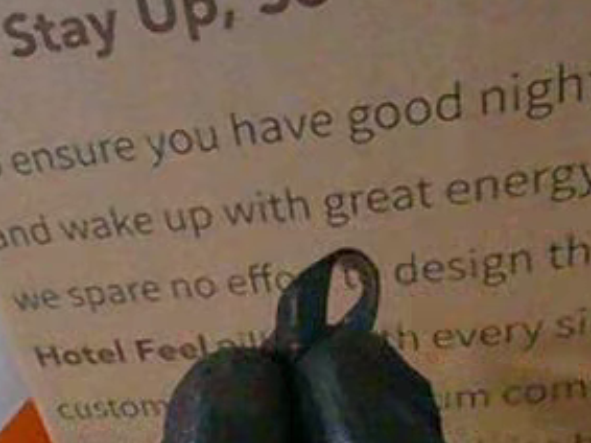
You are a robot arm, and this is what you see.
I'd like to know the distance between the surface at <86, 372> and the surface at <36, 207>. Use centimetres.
About 4 centimeters

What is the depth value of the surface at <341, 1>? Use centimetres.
About 12 centimeters

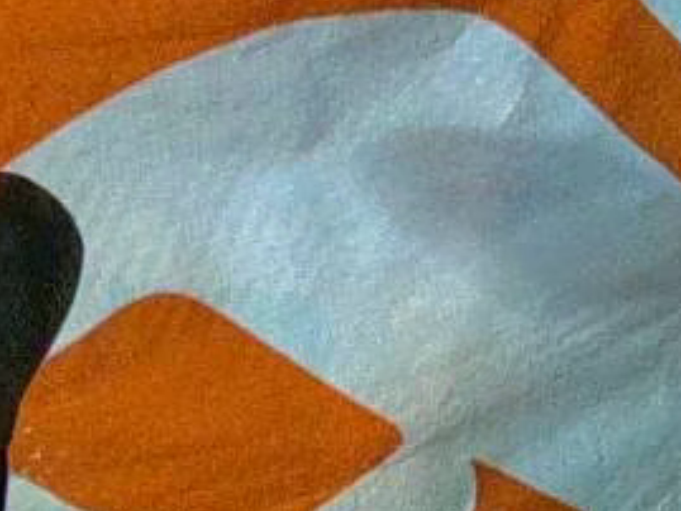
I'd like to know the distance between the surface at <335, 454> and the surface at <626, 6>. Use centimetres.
About 10 centimeters

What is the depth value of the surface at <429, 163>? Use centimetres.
About 18 centimeters

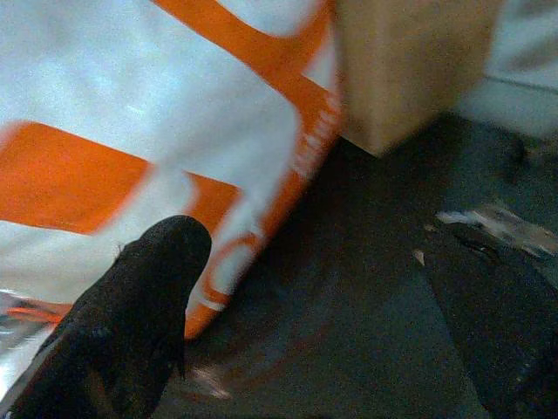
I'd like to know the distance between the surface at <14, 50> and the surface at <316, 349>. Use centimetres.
About 22 centimeters

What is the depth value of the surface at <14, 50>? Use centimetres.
About 12 centimeters

